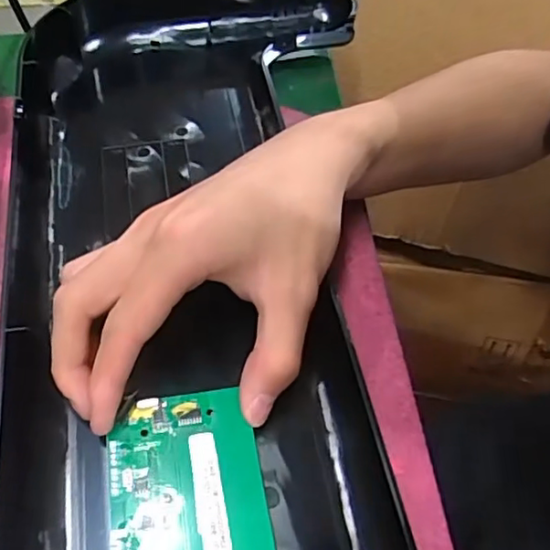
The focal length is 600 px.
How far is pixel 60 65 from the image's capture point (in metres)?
0.364

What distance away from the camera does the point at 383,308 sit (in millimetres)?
296

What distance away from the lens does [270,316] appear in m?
0.243

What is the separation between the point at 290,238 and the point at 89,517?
0.137m

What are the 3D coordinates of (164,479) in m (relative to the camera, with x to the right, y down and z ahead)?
(-0.044, 0.081, 0.235)

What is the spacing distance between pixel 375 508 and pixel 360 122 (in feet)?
0.541

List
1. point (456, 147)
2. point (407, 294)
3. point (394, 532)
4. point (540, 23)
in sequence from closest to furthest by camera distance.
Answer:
point (394, 532)
point (456, 147)
point (540, 23)
point (407, 294)

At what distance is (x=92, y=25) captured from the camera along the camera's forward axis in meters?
0.375

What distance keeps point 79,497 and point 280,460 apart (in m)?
0.082

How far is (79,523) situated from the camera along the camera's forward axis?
0.230m

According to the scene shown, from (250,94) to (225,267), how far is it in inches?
6.99

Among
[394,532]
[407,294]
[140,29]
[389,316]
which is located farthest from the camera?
[407,294]

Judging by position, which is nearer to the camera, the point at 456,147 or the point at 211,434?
the point at 211,434

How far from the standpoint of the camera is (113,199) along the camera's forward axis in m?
0.329

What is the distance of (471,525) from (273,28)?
0.362 m

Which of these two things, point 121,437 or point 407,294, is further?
point 407,294

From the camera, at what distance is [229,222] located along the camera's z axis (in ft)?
0.762

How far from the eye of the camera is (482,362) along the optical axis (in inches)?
27.88

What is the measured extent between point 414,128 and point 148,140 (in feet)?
0.491

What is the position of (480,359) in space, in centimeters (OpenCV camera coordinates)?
(22.7, 9.4, 71.1)

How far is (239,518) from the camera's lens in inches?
9.05

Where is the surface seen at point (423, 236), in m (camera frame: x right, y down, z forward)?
(0.134, -0.036, 0.570)
